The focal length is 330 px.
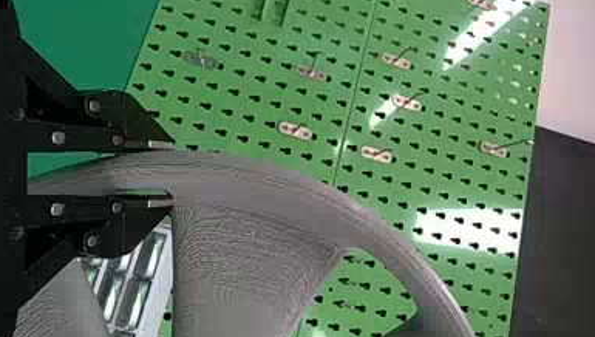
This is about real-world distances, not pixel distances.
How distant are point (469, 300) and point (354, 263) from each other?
11.34 inches

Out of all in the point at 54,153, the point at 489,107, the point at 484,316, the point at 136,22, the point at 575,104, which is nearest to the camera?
the point at 54,153

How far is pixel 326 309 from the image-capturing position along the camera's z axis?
71.1cm

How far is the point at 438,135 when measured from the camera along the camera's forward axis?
0.815 metres

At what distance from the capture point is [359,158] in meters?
0.773

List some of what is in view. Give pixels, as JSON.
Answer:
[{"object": "wheel", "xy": [265, 177]}]

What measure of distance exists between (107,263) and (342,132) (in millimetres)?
531

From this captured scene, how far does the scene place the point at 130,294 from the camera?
20.60 inches

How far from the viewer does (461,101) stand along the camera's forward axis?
84.0 centimetres

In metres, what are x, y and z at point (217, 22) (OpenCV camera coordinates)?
(-0.186, -0.340, 0.781)

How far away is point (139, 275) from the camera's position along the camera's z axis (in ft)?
1.739

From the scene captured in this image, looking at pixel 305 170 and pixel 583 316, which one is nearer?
pixel 305 170

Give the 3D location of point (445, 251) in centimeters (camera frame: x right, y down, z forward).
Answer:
(34.8, 19.3, 76.7)

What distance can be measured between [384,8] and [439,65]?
0.205 meters

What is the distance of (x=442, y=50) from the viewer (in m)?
0.855

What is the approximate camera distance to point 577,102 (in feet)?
3.064

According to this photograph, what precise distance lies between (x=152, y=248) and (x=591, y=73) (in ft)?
4.086

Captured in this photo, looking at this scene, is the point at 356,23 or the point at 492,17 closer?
the point at 356,23
